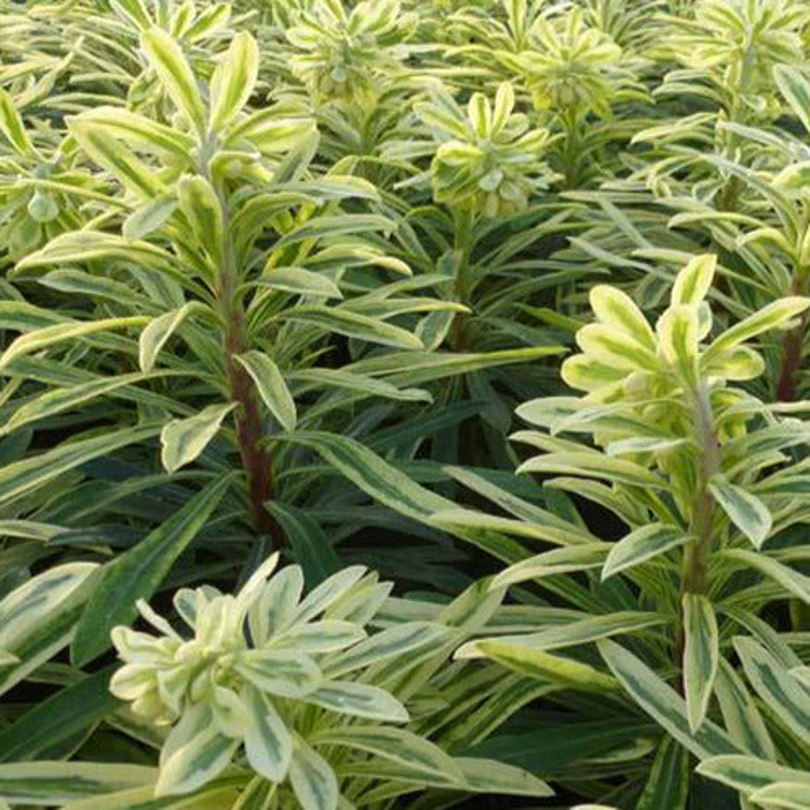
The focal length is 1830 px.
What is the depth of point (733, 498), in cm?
79.0
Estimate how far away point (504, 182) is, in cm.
109.1
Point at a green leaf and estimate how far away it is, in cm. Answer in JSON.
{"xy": [397, 488], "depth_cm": 92.0}
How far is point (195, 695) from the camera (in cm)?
73.0
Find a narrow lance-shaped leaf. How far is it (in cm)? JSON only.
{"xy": [141, 572], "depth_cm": 88.6}
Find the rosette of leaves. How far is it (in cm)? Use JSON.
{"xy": [575, 83], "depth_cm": 123.2}
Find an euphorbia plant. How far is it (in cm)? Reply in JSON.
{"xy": [224, 248], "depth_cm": 92.6}
